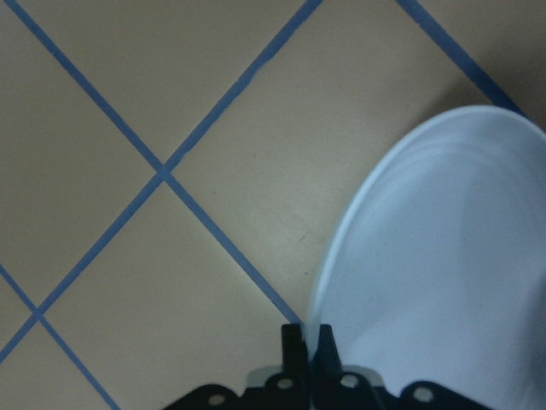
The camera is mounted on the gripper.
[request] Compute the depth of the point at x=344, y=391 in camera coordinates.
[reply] 10.9 centimetres
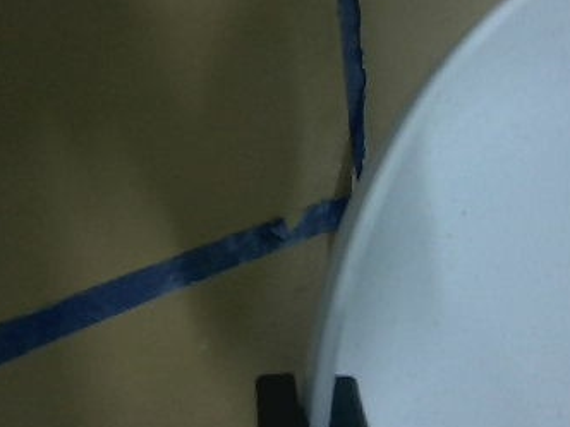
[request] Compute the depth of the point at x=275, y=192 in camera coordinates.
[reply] 24.5 centimetres
